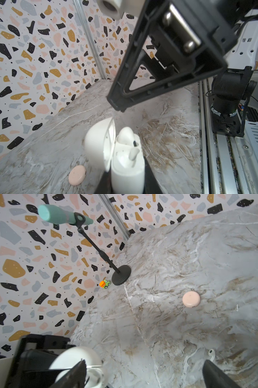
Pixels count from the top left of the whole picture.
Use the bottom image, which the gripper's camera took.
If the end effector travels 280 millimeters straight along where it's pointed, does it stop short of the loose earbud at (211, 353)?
no
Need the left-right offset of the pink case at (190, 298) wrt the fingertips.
139 millimeters to the right
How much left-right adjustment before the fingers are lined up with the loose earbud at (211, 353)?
156 millimeters to the right
